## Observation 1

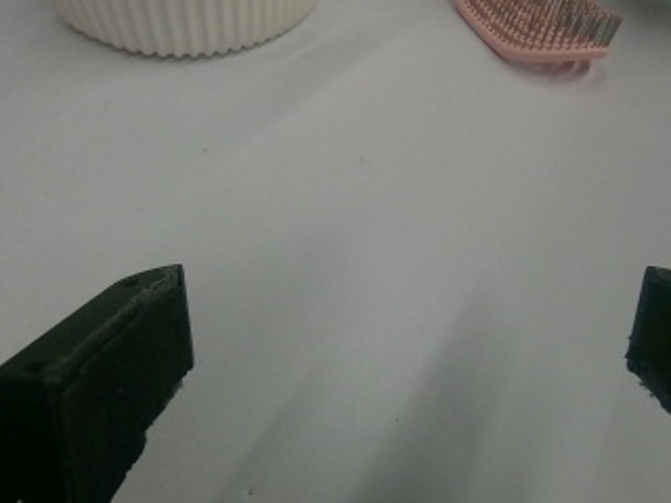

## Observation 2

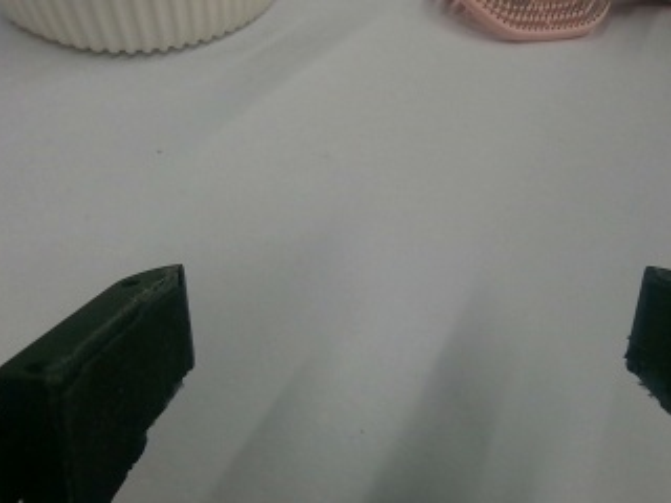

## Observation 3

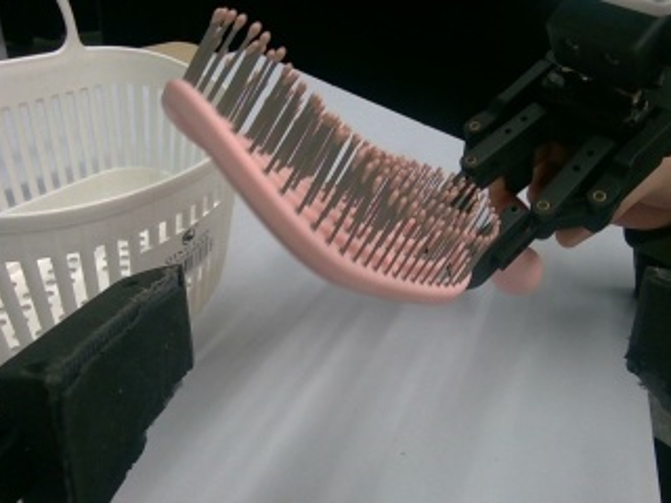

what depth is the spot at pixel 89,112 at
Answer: about 257 mm
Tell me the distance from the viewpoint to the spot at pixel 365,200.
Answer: about 118 mm
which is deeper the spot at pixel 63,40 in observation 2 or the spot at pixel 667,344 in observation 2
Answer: the spot at pixel 63,40 in observation 2
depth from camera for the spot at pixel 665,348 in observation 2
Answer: about 74 mm
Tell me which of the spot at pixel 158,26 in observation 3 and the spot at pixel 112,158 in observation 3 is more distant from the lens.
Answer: the spot at pixel 158,26 in observation 3
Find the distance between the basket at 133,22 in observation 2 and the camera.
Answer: about 203 mm
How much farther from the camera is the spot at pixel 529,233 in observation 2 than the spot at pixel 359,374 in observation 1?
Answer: 37 mm
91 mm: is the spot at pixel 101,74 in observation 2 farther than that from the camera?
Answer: yes
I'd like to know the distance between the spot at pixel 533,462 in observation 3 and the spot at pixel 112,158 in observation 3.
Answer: about 290 mm
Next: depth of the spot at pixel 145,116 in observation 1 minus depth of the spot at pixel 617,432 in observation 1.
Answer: about 67 mm
